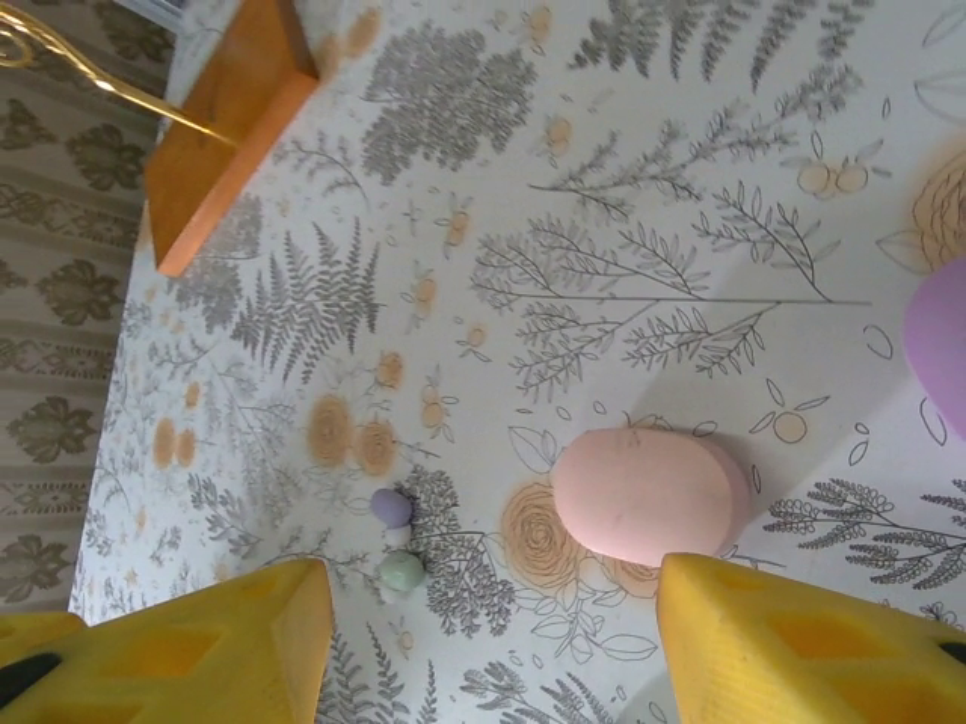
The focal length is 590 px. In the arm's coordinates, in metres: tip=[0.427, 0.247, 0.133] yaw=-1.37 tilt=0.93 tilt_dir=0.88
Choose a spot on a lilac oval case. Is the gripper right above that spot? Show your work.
Lilac oval case: pixel (933, 332)
Where the gripper would land: (710, 545)
Offset right in the image ≈ 0.059 m
Offset up in the image ≈ 0.049 m
Image right, in the arm's axes = (cos(yaw), sin(yaw)) = (cos(-1.37), sin(-1.37)) = (0.199, -0.980)
Image up, in the arm's axes = (-sin(yaw), cos(yaw)) = (0.980, 0.199)
Move = offset right × image right + offset up × image up = 0.059 × (0.199, -0.980) + 0.049 × (0.980, 0.199) = (0.060, -0.048) m
Target = tip + move = (0.427, 0.247) + (0.060, -0.048) = (0.487, 0.199) m
Length of the move = √(0.060² + (-0.048)²) = 0.077 m
Lined up (within 0.02 m)? 0.077 ≥ 0.02, so no
